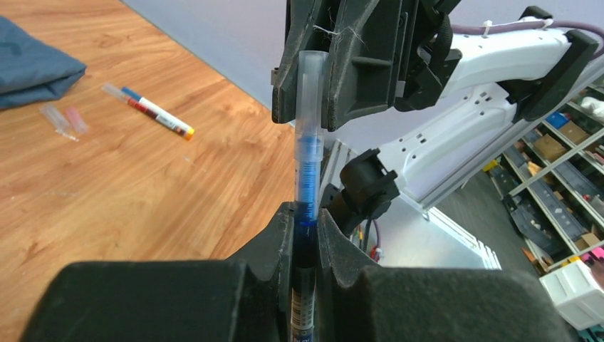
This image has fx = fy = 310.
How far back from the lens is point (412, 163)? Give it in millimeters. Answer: 442 mm
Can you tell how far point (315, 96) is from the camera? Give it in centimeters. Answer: 10.8 cm
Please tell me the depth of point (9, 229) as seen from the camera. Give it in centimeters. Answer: 27.5 cm
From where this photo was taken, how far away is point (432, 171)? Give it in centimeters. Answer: 77.7 cm
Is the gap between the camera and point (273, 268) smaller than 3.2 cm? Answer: nope
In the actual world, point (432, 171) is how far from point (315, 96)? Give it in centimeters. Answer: 74.0 cm
